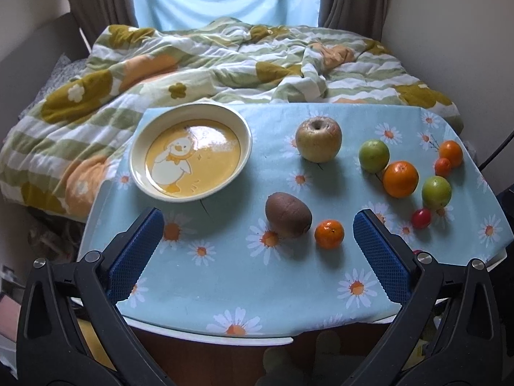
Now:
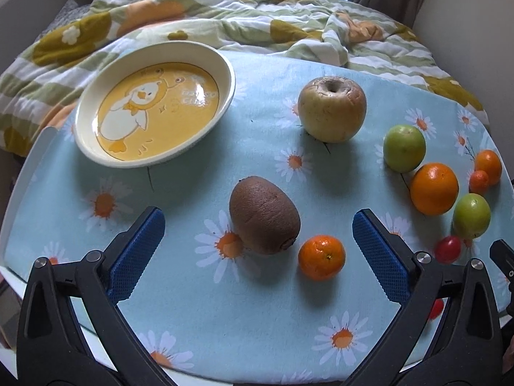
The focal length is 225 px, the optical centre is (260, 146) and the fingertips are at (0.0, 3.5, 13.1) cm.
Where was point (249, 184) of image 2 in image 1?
[276, 197]
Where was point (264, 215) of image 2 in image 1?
[289, 212]
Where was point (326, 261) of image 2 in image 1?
[332, 233]
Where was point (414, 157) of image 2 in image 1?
[380, 161]
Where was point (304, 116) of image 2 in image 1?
[301, 148]
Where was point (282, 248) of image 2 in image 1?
[304, 231]
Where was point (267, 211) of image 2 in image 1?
[291, 210]
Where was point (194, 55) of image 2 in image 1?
[212, 113]
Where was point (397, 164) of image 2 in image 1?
[370, 168]
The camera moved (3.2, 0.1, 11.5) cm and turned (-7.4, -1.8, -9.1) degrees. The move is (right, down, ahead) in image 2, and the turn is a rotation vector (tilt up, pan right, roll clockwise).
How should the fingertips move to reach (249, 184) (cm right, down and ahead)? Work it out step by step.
Same point in image 1: (276, 197)
Lens distortion: small
Corrected for the turn = (276, 197) rotated by (7.4, 1.8, 9.1) degrees = (277, 170)
Shift in x = 277 - 249 = 28 px
Pixels from centre = 277 - 260 = 17 px
Depth = (focal length * move right - pixels from centre * move ahead) / shift = (225 * 3.2 - 17 * 11.5) / 28 = (720 - 195.5) / 28 = 524.5 / 28 = 18.7 cm
Right of the camera = (x - centre x) * depth / focal length = (249 - 260) * 18.7 / 225 = -0.9 cm
Down from the camera = (y - centre y) * depth / focal length = (184 - 146) * 18.7 / 225 = 3.2 cm
From the fingertips = (right, down, depth) - fingertips = (-0.9, 3.2, 18.7) - (0.0, 3.5, 13.1) = (-0.9, -0.3, 5.6) cm
Would the fingertips close on that exact spot? no
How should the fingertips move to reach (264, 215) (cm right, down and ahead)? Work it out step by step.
Same point in image 1: (289, 212)
Lens distortion: small
Corrected for the turn = (289, 212) rotated by (7.4, 1.8, 9.1) degrees = (287, 186)
Shift in y = 186 - 215 = -29 px
Pixels from centre = 186 - 146 = 40 px
Depth = (focal length * move down - pixels from centre * move ahead) / shift = (225 * 0.1 - 40 * 11.5) / (-29) = (22.5 - 460) / (-29) = -437.5 / (-29) = 15.1 cm
Right of the camera ≈ 0.2 cm
Down from the camera ≈ 4.8 cm
From the fingertips = (right, down, depth) - fingertips = (0.2, 4.8, 15.1) - (0.0, 3.5, 13.1) = (0.2, 1.3, 2.0) cm
Would the fingertips close on that exact spot? no
